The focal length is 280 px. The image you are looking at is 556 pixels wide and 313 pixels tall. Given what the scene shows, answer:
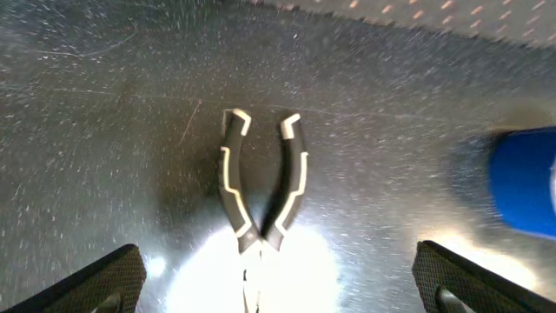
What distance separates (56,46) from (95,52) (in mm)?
22

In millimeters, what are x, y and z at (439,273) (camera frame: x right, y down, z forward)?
(47, 33, 79)

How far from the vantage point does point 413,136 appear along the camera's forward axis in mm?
223

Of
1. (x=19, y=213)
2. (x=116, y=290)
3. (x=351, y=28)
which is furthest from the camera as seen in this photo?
(x=351, y=28)

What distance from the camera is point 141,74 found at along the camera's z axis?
0.589 feet

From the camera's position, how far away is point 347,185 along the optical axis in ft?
0.688

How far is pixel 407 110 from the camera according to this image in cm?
22.2

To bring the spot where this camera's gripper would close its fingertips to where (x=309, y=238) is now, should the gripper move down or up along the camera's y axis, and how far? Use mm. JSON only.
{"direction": "down", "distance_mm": 23}

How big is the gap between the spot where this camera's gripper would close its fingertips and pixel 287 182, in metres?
0.102

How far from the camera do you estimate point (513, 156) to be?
22.5cm

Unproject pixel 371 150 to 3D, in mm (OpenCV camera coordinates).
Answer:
(76, -5, 215)

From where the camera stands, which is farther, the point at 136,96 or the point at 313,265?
the point at 313,265

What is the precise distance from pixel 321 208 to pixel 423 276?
0.386 ft

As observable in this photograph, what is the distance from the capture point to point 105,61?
0.575 ft

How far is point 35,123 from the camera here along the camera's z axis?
0.546 ft

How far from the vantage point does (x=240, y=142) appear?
183 mm

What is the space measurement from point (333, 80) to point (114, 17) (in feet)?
0.498

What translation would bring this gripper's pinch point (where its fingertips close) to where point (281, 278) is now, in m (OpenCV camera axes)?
(0.006, 0.050, 0.101)

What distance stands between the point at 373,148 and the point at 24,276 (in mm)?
241

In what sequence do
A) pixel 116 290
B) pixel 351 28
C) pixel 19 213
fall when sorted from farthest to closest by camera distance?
1. pixel 351 28
2. pixel 19 213
3. pixel 116 290

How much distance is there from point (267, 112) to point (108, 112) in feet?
0.333

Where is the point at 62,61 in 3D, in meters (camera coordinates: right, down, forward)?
(-0.128, -0.058, 0.170)

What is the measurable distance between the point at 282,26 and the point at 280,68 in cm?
3.0

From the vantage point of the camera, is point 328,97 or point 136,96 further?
point 328,97

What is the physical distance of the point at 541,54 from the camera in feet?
0.828

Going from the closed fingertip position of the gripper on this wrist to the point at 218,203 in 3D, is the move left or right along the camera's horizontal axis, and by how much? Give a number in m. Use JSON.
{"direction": "left", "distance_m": 0.036}

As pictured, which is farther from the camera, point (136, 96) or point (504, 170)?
point (504, 170)
